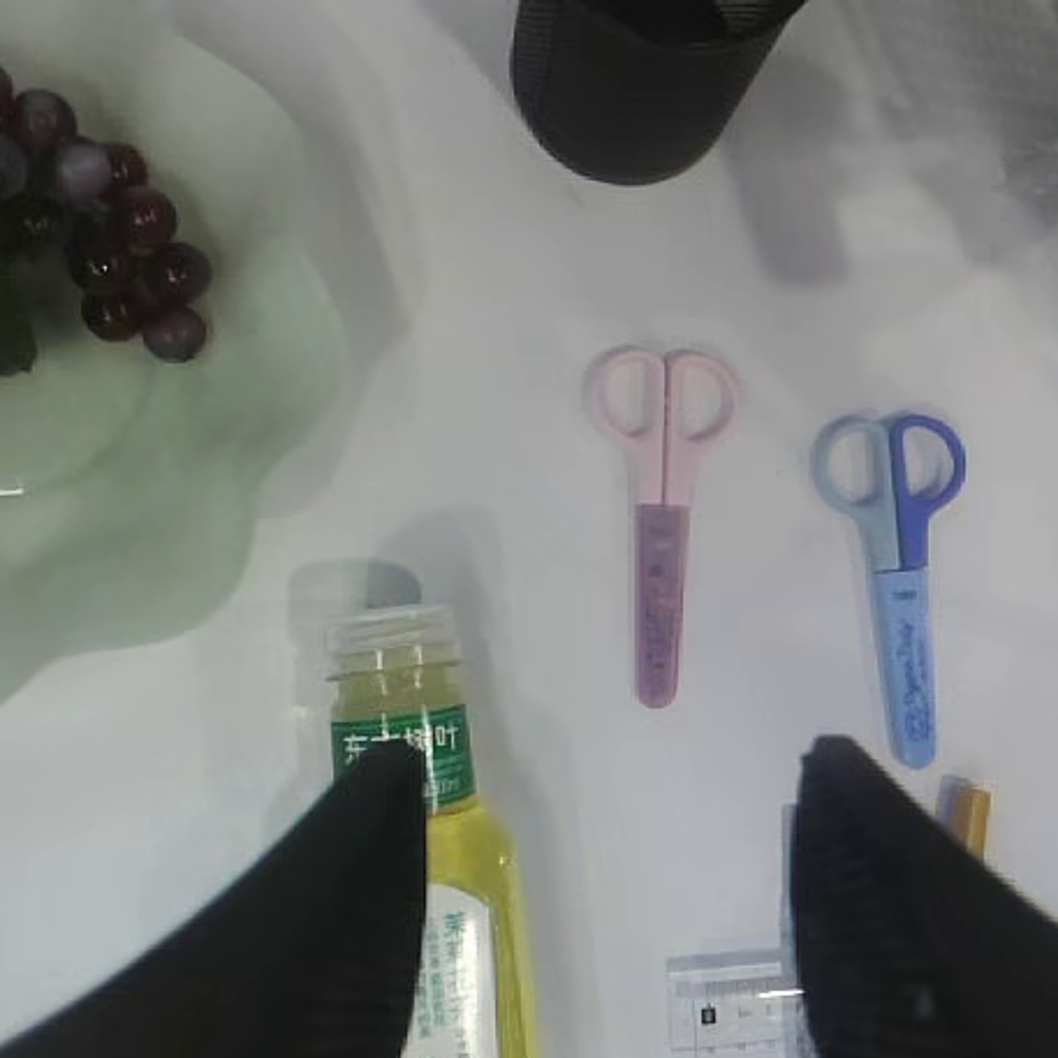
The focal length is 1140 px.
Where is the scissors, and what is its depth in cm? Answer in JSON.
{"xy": [897, 510], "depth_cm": 39.9}
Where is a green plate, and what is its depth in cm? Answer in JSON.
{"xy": [63, 510], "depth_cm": 36.1}
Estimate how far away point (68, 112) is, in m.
0.332
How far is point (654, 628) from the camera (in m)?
0.385
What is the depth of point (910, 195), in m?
0.414
